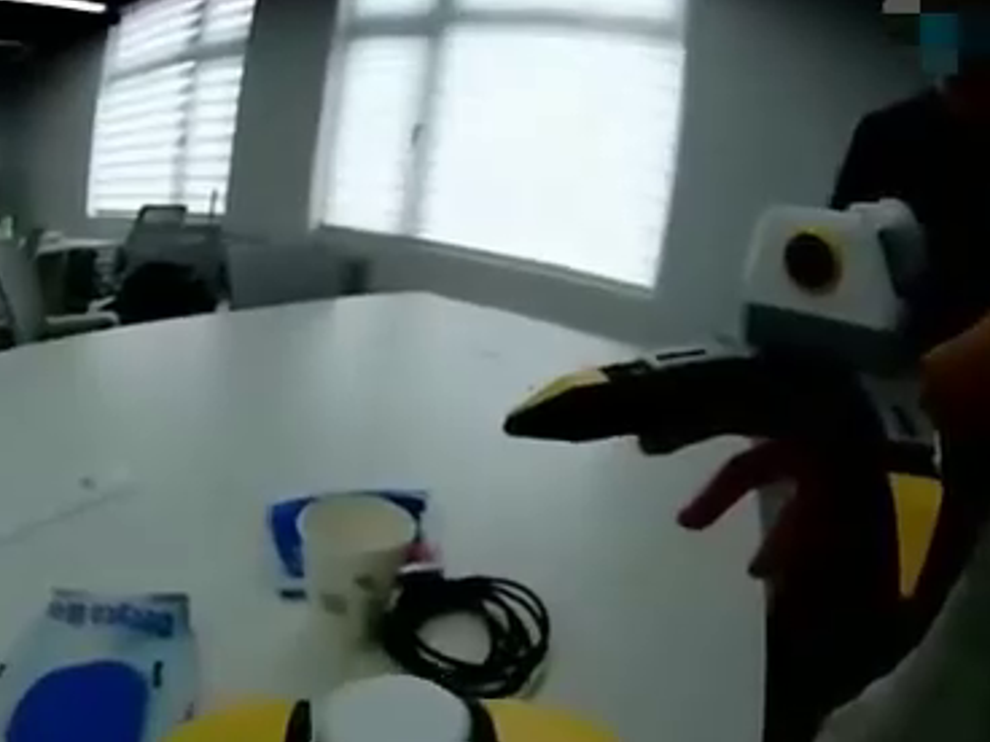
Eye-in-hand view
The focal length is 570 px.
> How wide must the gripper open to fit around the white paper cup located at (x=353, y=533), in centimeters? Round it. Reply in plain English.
The estimated width of the white paper cup located at (x=353, y=533) is 6 cm.
